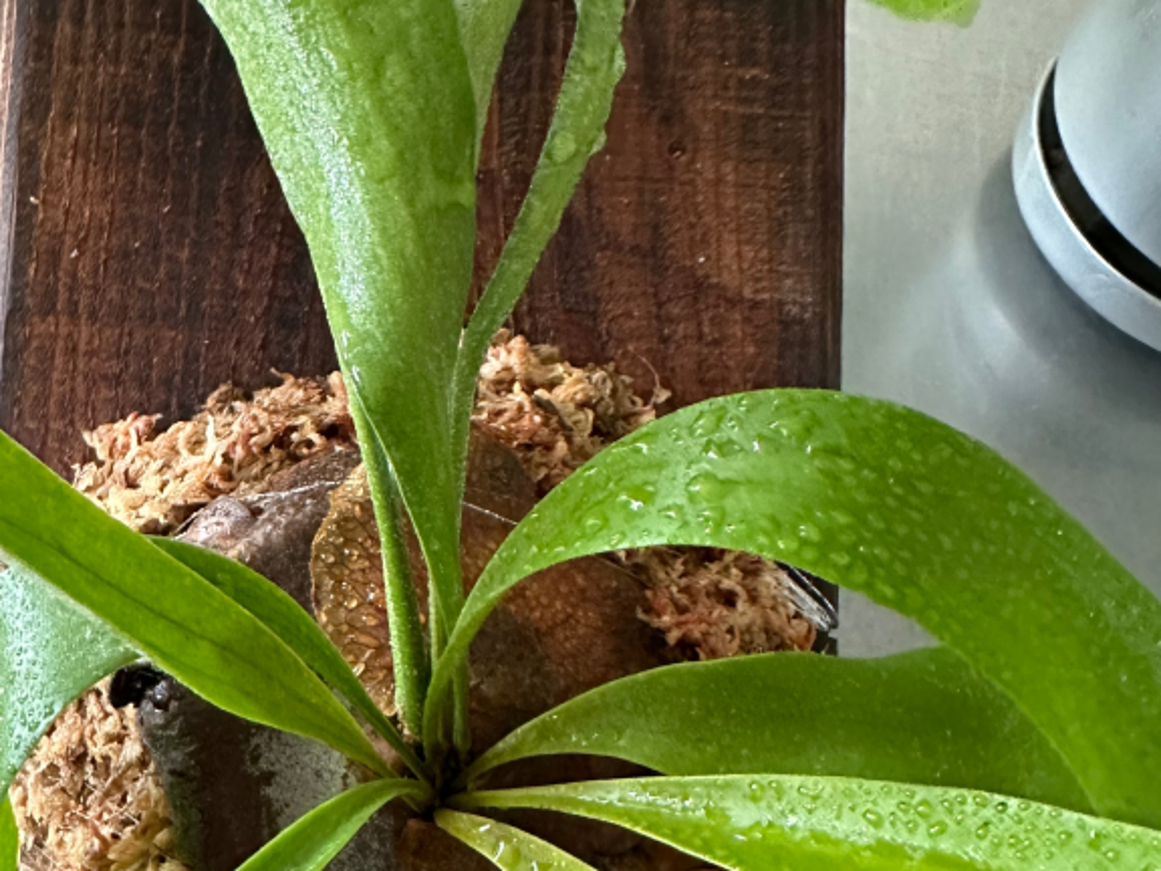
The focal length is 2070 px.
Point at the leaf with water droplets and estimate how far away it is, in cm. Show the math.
Pixel: (809, 720)
Edge pixels: (488, 751), (1039, 732)
Apparent size = √((1039 − 488)² + (751 − 732)²) = 551 px
True size ≈ 7.9 cm
Depth = focal length × true size / apparent size = 2070 × 7.9 / 551 = 29.7 cm
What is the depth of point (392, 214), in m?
0.27
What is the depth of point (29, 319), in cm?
37.9
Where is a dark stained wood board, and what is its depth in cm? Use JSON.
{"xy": [230, 297], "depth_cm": 37.9}
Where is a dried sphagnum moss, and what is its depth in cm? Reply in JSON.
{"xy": [134, 829], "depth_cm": 33.6}
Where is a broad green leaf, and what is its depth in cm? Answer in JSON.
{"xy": [575, 81], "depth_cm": 28.1}
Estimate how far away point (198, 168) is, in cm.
38.3
